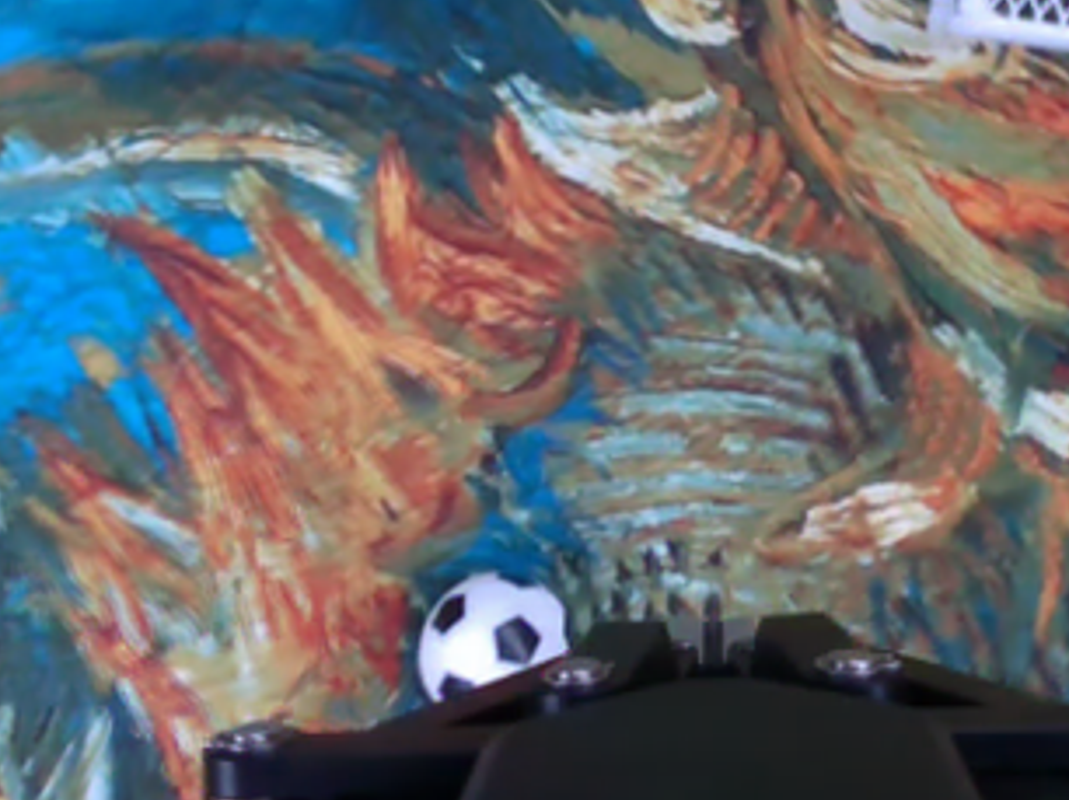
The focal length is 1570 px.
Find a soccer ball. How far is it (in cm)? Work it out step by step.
Location: (490, 634)
Endpoints: (417, 654), (557, 600)
Apparent span = √((557 − 417)² + (654 − 600)²) = 150 px
Actual span ≈ 3.4 cm
Distance from the camera = focal length × actual span ÷ apparent span = 1570 × 3.4 ÷ 150 = 35.6 cm
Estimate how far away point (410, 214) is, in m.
0.39
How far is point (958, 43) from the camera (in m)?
0.38
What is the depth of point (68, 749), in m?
0.40
